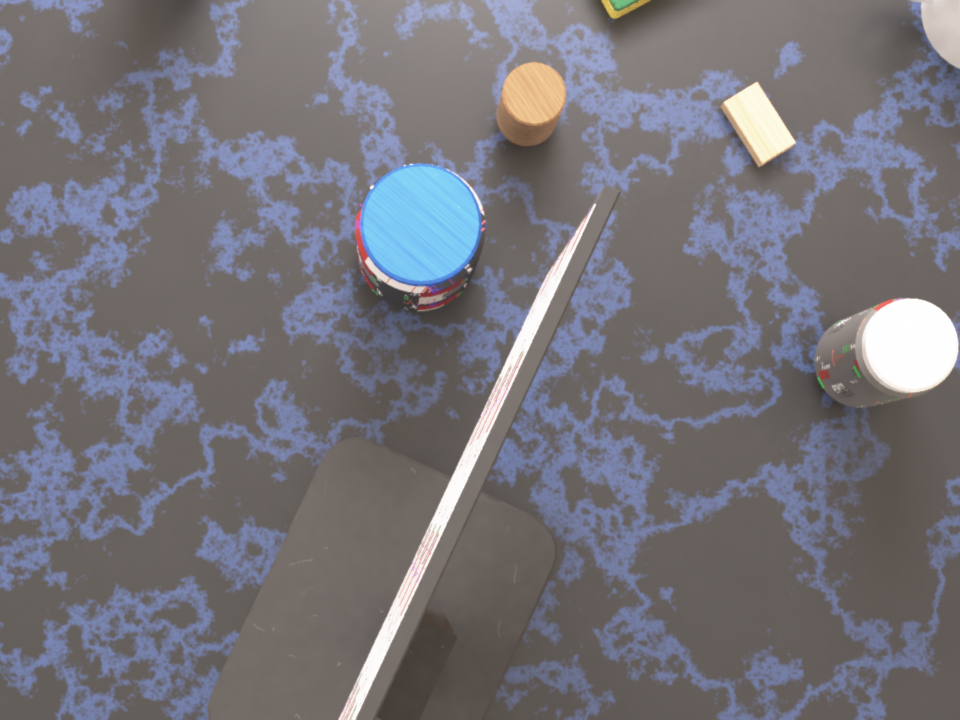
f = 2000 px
Operator: Depth reading at the jar at (886, 353)?
Robot: Roughly 4.0 ft.
Operator: Estimate the camera's range to the cylinder at (530, 104).
Robot: Roughly 4.2 ft.
Operator: Please report the distance between the lens and the block at (758, 124).
Robot: Roughly 4.4 ft.
Operator: The spot at (770, 144) — depth?
Robot: Roughly 4.4 ft.
Operator: Find the real distance, not the image one, between the jar at (886, 353) and the cylinder at (530, 104).
Robot: Roughly 0.9 ft.
Operator: Depth reading at the spot at (614, 8)?
Robot: Roughly 4.4 ft.
